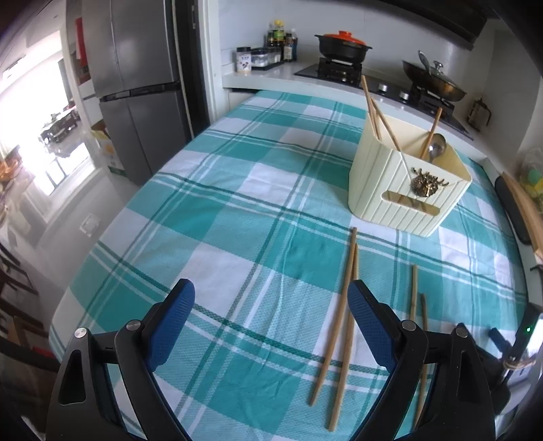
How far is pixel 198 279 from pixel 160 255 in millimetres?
66

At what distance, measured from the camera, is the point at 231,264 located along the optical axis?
0.247 meters

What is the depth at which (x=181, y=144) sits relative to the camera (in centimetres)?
89.5

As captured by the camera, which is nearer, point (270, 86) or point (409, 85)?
point (270, 86)

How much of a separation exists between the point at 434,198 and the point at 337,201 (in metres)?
0.150

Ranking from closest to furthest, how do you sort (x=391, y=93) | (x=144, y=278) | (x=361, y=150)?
(x=144, y=278)
(x=361, y=150)
(x=391, y=93)

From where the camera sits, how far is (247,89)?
66.1 centimetres

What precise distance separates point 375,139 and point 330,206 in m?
0.126

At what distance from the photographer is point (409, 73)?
0.545 meters

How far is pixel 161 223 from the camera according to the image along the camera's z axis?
28.5cm

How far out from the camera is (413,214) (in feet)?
0.809

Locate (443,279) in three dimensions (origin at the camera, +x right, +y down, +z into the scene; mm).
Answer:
(259, 82, 226)

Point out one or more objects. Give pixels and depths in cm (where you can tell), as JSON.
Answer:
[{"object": "grey fridge", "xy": [135, 84], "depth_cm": 69.4}, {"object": "cream ribbed holder", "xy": [403, 185], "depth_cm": 22.0}, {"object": "red-lidded black pot", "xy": [343, 46]}, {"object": "teal plaid tablecloth", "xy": [237, 217], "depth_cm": 29.0}, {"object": "metal spoon", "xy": [435, 145], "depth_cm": 25.1}]

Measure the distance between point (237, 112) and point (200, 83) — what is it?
0.913 feet

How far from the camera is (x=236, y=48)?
2.016ft

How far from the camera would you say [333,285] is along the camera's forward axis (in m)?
0.231

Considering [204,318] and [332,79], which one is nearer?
[204,318]

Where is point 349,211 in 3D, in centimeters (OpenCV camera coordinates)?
(12.0, -2.0, 30.1)
